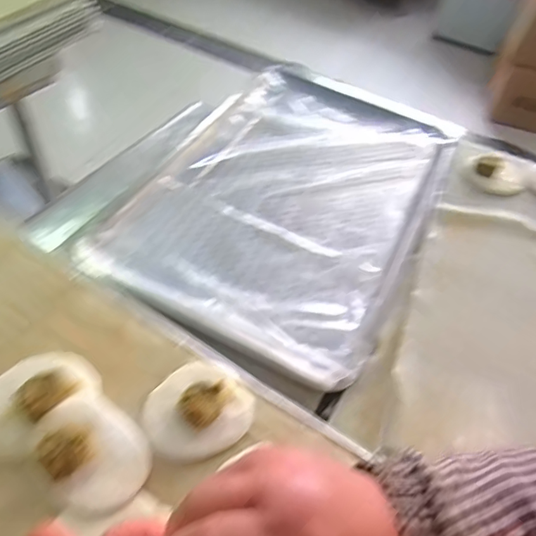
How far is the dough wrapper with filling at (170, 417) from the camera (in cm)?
44.4
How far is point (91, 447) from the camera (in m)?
0.394
